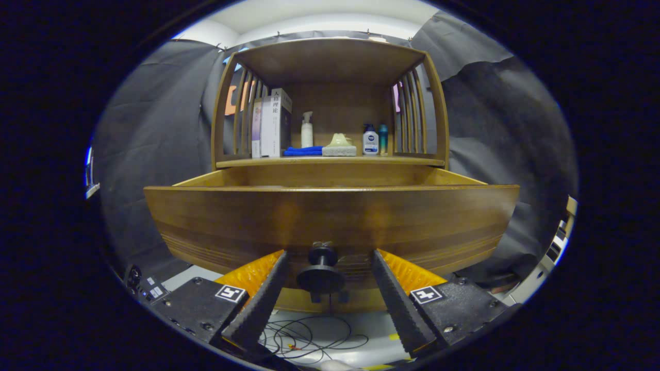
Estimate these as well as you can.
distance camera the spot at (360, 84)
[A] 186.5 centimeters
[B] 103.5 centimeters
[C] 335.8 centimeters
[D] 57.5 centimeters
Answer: [D] 57.5 centimeters
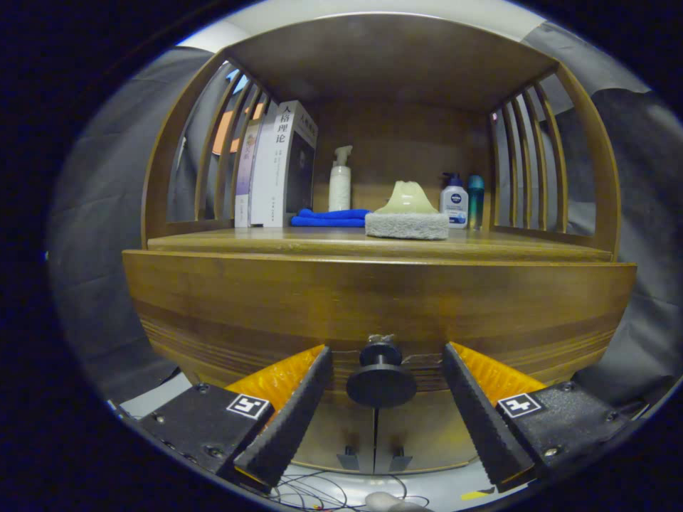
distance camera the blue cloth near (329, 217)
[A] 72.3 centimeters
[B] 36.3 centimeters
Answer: [B] 36.3 centimeters
